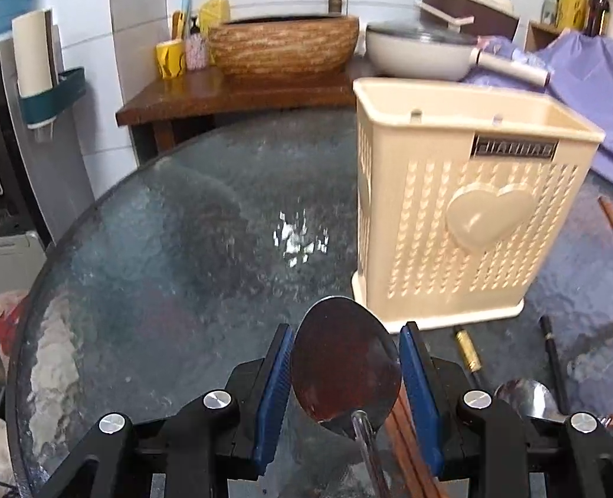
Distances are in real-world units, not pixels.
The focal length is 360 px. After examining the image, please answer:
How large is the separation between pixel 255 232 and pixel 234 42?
0.57 m

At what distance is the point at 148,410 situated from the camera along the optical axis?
0.21 meters

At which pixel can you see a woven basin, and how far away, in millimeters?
(285, 40), 678 millimeters

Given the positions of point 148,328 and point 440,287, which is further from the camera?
point 148,328

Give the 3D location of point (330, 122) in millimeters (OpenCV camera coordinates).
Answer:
(36, -207, 567)

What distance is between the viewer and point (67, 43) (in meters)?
0.64

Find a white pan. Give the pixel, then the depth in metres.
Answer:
[418, 49], 0.683 metres

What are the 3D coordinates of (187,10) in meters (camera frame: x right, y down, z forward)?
(-0.401, -0.744, 0.924)

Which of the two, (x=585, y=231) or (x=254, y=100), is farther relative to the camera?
(x=254, y=100)

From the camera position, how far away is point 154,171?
0.46m

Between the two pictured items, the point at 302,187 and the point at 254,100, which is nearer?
the point at 302,187

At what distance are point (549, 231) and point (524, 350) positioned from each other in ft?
0.31

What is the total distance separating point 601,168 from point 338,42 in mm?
668

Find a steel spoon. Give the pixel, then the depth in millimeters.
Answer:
[344, 370], 120 millimeters

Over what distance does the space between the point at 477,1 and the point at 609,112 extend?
1.562 feet

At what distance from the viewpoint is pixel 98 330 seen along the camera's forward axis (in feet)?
0.85

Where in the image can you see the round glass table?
(185, 255)

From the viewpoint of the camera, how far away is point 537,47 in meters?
0.98

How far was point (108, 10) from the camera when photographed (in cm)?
60.9

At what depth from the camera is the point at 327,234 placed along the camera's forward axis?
13.44 inches

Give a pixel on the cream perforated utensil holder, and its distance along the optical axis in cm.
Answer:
(462,208), 17.8 cm

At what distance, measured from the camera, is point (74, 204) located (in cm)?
81.7
